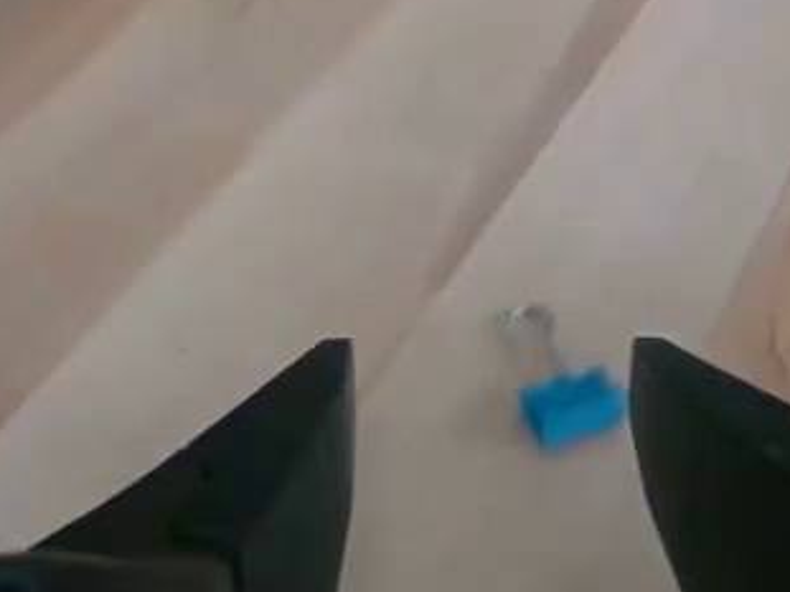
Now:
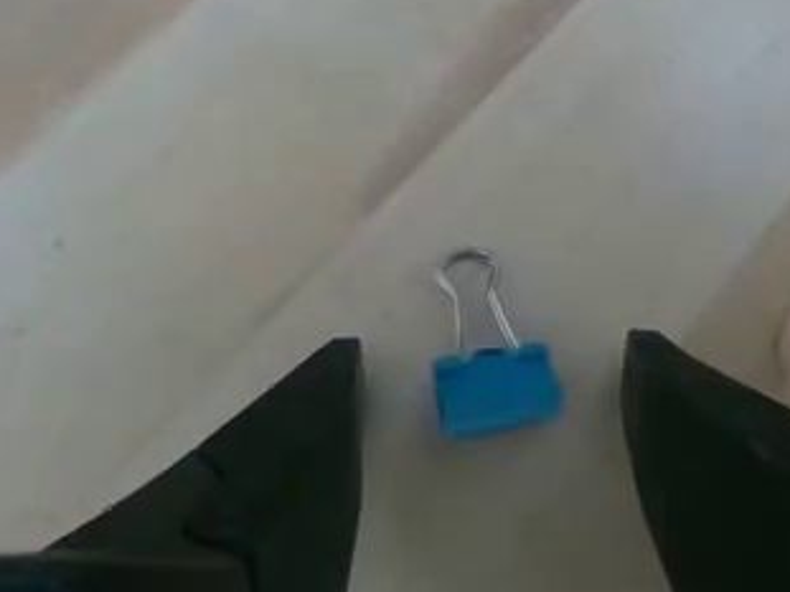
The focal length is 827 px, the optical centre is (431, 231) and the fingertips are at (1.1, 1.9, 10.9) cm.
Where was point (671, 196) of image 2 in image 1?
[669, 248]
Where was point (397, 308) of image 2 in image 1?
[479, 356]
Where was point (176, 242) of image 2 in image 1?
[287, 331]
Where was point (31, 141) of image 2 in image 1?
[144, 268]
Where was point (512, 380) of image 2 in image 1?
[581, 398]
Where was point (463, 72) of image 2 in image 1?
[490, 175]
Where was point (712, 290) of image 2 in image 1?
[716, 310]
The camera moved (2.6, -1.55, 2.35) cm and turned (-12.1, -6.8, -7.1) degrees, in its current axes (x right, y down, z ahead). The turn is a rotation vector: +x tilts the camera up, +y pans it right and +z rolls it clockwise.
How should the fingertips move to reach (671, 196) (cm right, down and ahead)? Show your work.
Same point in image 1: (669, 248)
Lens distortion: small
Corrected for the turn = (669, 248) rotated by (12.1, 6.8, 7.1) degrees = (791, 106)
Disparity in x = 791 - 671 = 120 px
Pixels from centre = 791 - 431 = 360 px
Depth = (focal length × move right - pixels from centre × move ahead) / disparity = (827 × 2.6 - 360 × 2.35) / 120 = (2150.2 - 846) / 120 = 1304.2 / 120 = 10.9 cm
Right of the camera = (x - centre x) × depth / focal length = (671 - 431) × 10.9 / 827 = 3.2 cm
Down from the camera = (y - centre y) × depth / focal length = (196 - 231) × 10.9 / 827 = -0.5 cm
Offset = (right, down, depth) - fingertips = (3.2, -0.5, 10.9) - (1.1, 1.9, 10.9) = (2.1, -2.4, 0.0) cm
Between the fingers? no
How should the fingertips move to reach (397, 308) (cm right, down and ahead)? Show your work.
Same point in image 1: (479, 356)
Lens distortion: small
Corrected for the turn = (479, 356) rotated by (12.1, 6.8, 7.1) degrees = (573, 192)
Disparity in x = 573 - 397 = 176 px
Pixels from centre = 573 - 431 = 142 px
Depth = (focal length × move right - pixels from centre × move ahead) / disparity = (827 × 2.6 - 142 × 2.35) / 176 = (2150.2 - 333.7) / 176 = 1816.5 / 176 = 10.3 cm
Right of the camera = (x - centre x) × depth / focal length = (397 - 431) × 10.3 / 827 = -0.4 cm
Down from the camera = (y - centre y) × depth / focal length = (308 - 231) × 10.3 / 827 = 1.0 cm
Offset = (right, down, depth) - fingertips = (-0.4, 1.0, 10.3) - (1.1, 1.9, 10.9) = (-1.5, -0.9, -0.6) cm
Between the fingers? maybe
